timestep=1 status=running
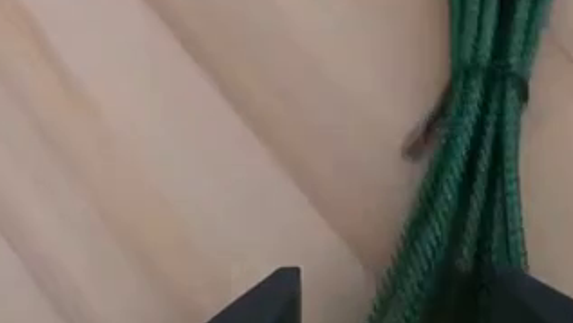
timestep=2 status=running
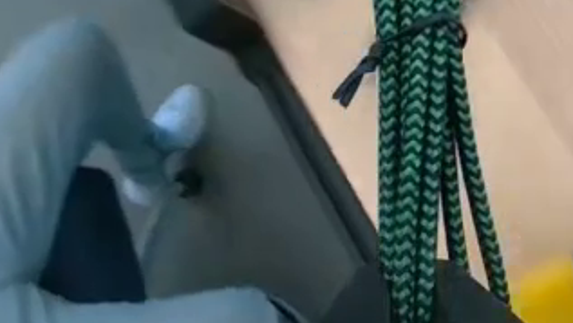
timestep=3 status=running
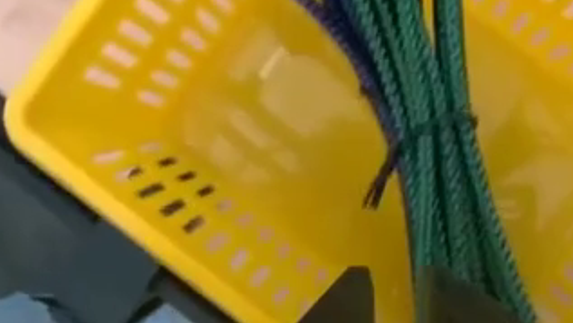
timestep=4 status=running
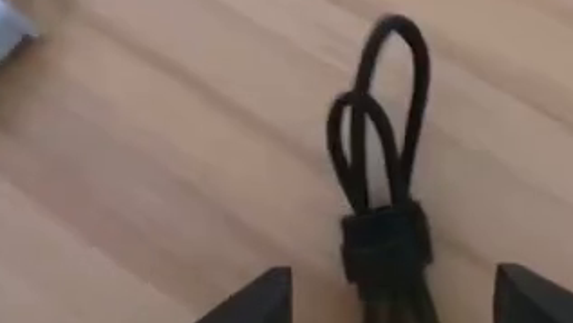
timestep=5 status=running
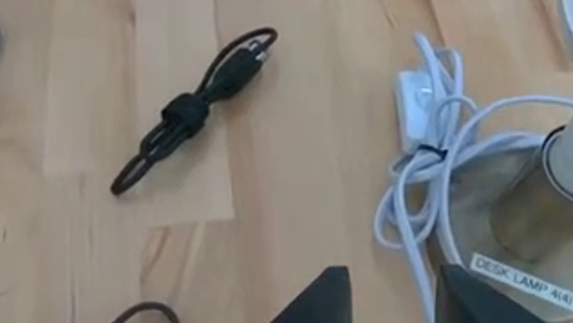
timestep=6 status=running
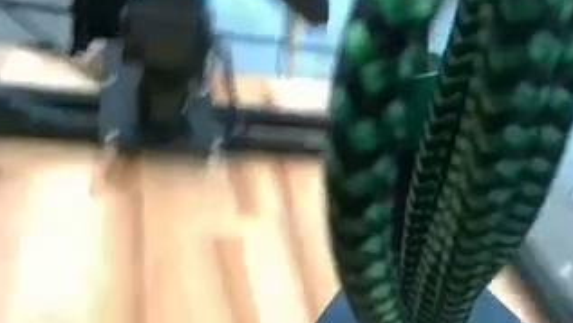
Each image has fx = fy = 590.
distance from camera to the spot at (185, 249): 543 mm
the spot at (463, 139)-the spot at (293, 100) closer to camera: the spot at (463, 139)
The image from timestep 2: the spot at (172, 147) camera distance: 1243 mm
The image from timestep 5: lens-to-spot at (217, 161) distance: 313 mm
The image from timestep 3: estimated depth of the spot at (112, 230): 193 mm
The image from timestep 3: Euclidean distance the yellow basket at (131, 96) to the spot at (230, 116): 35 mm
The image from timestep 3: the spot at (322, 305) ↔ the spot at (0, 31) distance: 169 mm
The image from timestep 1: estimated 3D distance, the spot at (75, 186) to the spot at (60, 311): 27 mm
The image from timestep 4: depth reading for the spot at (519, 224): 138 mm
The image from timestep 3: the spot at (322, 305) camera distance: 84 mm
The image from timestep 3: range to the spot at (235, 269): 147 mm
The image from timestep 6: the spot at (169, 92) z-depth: 620 mm
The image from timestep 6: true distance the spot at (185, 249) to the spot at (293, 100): 315 mm
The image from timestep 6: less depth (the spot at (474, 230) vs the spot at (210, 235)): the spot at (474, 230)
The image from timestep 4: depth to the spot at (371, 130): 149 mm
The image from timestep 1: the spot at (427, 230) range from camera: 121 mm
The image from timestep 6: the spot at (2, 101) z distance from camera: 586 mm
